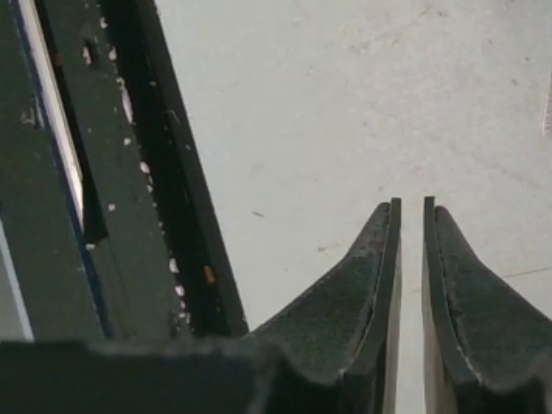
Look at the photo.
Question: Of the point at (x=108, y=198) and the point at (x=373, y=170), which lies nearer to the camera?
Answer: point at (x=373, y=170)

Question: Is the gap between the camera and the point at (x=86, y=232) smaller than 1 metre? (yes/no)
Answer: yes

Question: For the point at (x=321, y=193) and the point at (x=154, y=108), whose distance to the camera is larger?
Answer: point at (x=154, y=108)

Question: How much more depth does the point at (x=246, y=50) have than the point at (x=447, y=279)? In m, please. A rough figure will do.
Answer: 0.23

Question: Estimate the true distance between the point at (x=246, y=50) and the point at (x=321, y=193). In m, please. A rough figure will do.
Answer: 0.08

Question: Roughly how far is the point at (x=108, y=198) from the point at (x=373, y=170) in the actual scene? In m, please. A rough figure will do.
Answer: 0.16

